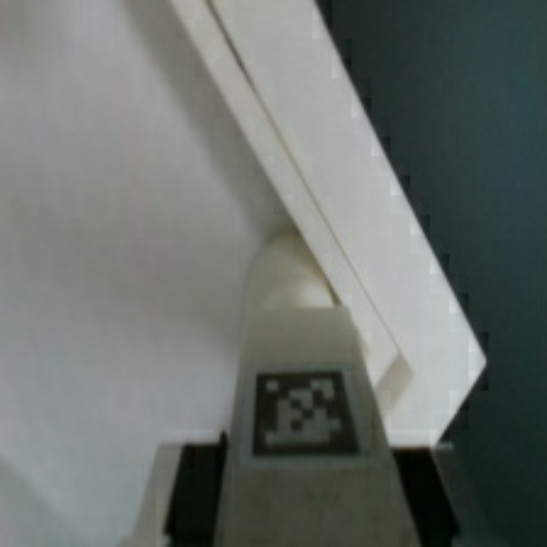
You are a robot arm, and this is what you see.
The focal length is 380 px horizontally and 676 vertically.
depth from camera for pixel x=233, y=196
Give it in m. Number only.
0.133
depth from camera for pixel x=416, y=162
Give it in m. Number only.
0.147
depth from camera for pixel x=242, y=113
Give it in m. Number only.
0.105
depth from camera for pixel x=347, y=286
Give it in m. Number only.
0.121
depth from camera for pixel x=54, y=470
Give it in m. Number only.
0.149
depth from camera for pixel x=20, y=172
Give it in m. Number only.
0.128
